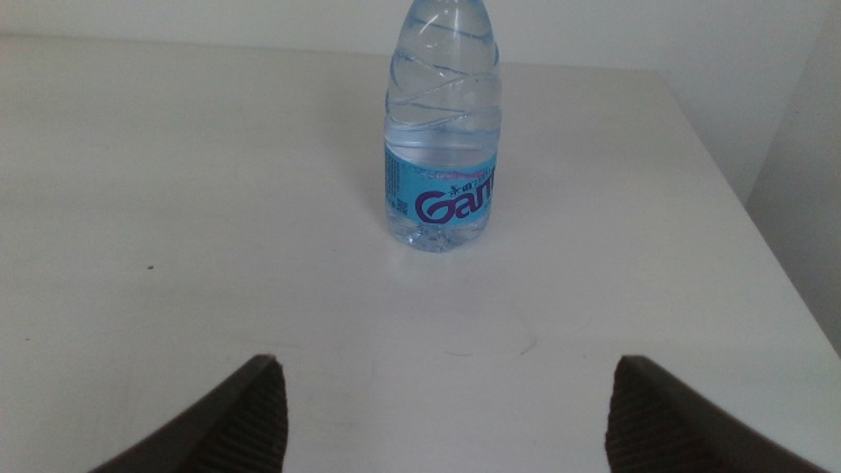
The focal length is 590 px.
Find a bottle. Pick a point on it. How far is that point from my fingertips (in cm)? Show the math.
Where the fingertips would meet: at (453, 394), depth: about 11.9 cm
Bottle: at (444, 86), depth: about 29.6 cm
Ahead = object depth - fingertip depth = 29.6 - 11.9 = 17.7 cm
Right of the fingertips: about 0.6 cm
Down from the fingertips: about -10.6 cm
Total distance = sqrt(ahead^2 + right^2 + down^2) = sqrt(17.7^2 + 0.6^2 + (-10.6)^2) = 20.6 cm
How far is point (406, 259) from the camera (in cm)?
35.3
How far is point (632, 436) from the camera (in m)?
0.11
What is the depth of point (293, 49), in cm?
61.8
